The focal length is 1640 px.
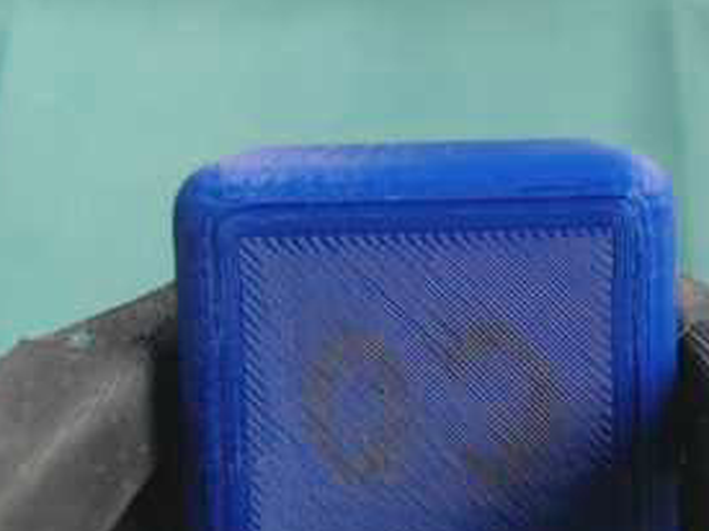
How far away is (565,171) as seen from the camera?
5.51 inches

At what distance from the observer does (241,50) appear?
0.586 metres

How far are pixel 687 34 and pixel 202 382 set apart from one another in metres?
0.479

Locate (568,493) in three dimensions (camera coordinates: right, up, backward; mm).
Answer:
(18, -20, -141)

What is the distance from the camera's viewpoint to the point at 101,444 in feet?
0.419

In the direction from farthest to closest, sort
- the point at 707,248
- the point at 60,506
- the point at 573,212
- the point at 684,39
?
the point at 684,39, the point at 707,248, the point at 573,212, the point at 60,506

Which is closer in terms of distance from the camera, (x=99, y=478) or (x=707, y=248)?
(x=99, y=478)

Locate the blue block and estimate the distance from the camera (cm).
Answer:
(426, 387), 14.2 cm

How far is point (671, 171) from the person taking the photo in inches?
21.90

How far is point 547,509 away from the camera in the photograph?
0.142m

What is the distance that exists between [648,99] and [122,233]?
18.9 centimetres

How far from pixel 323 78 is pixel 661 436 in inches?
17.54

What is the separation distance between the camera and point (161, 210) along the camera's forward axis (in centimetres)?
54.5

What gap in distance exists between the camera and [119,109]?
1.867ft

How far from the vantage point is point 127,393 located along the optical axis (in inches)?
5.29

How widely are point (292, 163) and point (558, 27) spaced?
465 mm

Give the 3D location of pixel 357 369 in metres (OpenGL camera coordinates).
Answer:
(0.000, -0.009, -0.142)

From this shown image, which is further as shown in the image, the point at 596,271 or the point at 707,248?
the point at 707,248
